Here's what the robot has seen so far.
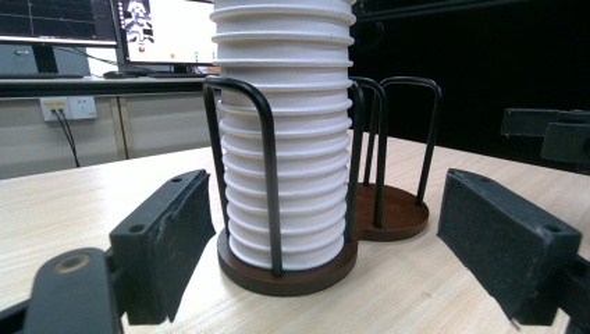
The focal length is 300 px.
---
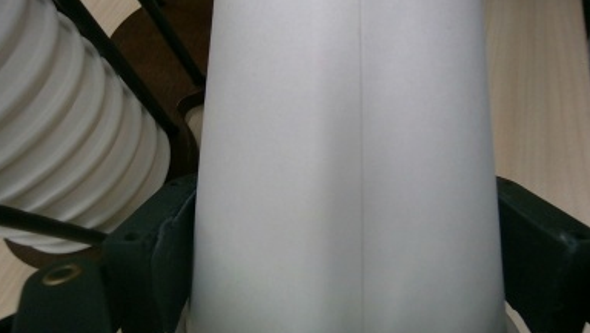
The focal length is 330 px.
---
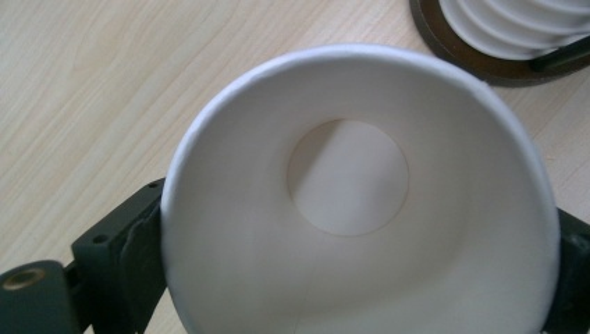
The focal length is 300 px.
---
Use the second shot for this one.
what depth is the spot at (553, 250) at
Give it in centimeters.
5.9 centimetres.
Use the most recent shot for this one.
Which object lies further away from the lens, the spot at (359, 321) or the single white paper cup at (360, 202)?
The single white paper cup at (360, 202).
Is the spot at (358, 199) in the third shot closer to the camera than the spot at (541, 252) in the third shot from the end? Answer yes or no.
No.
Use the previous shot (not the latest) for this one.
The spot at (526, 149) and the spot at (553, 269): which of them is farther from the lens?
The spot at (526, 149).
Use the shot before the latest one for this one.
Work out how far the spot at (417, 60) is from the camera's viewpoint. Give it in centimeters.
6.0 centimetres.
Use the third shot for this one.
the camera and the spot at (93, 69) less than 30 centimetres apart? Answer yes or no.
Yes.
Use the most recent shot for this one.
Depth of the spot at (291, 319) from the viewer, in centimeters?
8.8 centimetres.
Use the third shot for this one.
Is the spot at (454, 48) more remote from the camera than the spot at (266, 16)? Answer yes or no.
No.
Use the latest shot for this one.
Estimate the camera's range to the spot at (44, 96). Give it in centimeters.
18.4 centimetres.
